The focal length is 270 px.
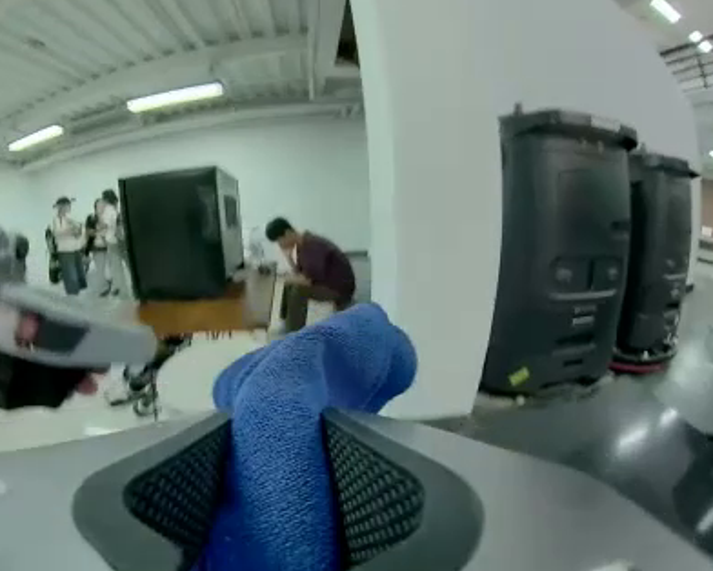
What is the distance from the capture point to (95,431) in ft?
3.31

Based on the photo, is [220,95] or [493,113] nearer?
[493,113]

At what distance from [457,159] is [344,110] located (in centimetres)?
370.7

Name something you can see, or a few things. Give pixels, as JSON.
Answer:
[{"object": "cloth", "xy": [290, 471]}]

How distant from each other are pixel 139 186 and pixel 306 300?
4.690 ft

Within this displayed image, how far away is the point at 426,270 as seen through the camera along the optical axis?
0.57 meters

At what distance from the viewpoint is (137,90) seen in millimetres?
2160

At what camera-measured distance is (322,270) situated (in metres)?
1.96

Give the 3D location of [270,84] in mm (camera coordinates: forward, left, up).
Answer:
(2881, 969, 2570)

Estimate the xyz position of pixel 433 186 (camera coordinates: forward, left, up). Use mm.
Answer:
(528, -155, 190)

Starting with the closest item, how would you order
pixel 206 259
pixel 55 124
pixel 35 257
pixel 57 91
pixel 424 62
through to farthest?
1. pixel 424 62
2. pixel 206 259
3. pixel 57 91
4. pixel 55 124
5. pixel 35 257

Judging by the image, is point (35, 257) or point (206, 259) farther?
point (35, 257)

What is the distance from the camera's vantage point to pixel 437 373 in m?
0.65

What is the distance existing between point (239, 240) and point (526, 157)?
3.682 feet

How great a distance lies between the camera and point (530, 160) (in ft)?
2.45

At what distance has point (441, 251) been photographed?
565mm

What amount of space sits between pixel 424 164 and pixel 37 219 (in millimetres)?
6030

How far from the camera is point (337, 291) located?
2055mm
